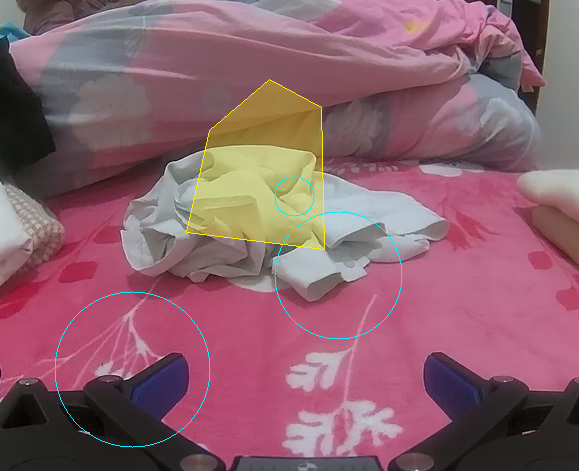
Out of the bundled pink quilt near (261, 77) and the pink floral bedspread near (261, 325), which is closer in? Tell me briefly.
Closer: the pink floral bedspread

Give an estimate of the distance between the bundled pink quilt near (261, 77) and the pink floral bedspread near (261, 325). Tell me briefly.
That's roughly 35.0 cm.

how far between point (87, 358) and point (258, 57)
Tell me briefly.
roughly 41.4 cm

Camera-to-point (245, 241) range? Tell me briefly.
Somewhere near 35.4 cm.

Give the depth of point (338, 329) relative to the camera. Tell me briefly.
Roughly 30.0 cm from the viewpoint.

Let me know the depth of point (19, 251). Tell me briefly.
Point (19, 251) sits about 33.8 cm away.

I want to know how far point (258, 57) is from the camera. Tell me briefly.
I'd say 46.1 cm.

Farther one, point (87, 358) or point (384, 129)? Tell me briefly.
Point (384, 129) sits farther back.

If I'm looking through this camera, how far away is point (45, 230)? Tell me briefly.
Depth: 38.8 cm.

